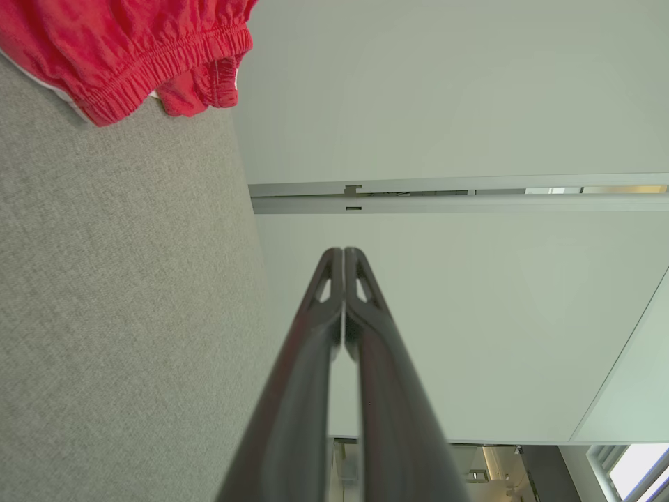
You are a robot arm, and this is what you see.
**Distance of the spot at x=164, y=162 from the lens?
[1] 24 cm
[2] 42 cm**
[1] 24 cm

**Tell me the distance between the camera and the spot at x=557, y=158.
[1] 127 cm
[2] 67 cm
[3] 18 cm
[4] 35 cm**
[2] 67 cm

**The spot at x=13, y=90 is less than 30 cm from camera, true?
[1] Yes
[2] No**
[1] Yes

**I'd like the distance from the camera to the spot at x=77, y=410.
[1] 12 cm
[2] 18 cm**
[2] 18 cm

**depth from camera for the spot at x=261, y=169
[1] 264 cm
[2] 72 cm
[3] 172 cm
[4] 112 cm**
[2] 72 cm

